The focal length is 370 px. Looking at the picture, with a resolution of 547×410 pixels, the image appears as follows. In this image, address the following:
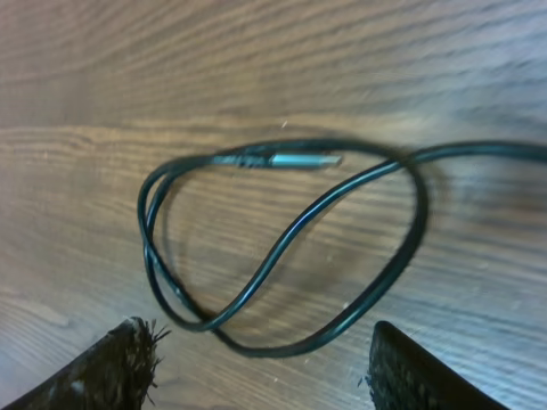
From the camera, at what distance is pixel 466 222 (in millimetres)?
139

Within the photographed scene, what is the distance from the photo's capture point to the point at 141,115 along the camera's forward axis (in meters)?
0.232

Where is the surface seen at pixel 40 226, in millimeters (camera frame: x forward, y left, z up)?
(323, 207, -19)

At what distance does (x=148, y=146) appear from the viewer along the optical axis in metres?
0.232

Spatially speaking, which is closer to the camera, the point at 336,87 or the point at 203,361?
the point at 336,87

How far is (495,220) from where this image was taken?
0.440 feet

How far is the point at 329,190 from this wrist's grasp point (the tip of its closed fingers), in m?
0.086

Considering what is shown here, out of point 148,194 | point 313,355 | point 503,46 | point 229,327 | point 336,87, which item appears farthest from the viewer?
point 148,194

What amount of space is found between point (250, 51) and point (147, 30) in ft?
0.266

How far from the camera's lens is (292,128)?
0.175 meters

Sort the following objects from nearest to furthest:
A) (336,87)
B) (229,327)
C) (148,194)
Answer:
(336,87)
(229,327)
(148,194)

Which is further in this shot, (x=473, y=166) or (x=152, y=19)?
(x=152, y=19)

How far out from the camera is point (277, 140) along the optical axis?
180mm

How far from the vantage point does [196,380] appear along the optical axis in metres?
0.231

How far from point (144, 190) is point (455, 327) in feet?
0.594

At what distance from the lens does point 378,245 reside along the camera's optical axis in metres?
0.158

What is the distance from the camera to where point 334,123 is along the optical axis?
0.163 meters

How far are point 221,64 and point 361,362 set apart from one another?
0.163 meters

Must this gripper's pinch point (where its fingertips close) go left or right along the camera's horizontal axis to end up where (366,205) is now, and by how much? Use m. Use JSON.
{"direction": "right", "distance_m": 0.042}

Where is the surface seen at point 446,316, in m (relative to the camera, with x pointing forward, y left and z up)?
(0.147, -0.068, -0.044)

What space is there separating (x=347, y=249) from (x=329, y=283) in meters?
0.019

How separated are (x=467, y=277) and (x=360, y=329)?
5.2 cm

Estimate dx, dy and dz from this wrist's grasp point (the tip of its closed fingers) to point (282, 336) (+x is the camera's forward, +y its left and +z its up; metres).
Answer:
(0.096, -0.007, -0.034)

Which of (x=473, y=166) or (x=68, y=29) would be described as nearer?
(x=473, y=166)

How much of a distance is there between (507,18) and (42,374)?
1.460ft

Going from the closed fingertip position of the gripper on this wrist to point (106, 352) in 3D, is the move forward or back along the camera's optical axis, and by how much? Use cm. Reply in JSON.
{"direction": "back", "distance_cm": 2.2}

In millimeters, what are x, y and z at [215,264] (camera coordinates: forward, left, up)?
(211, 33, -34)
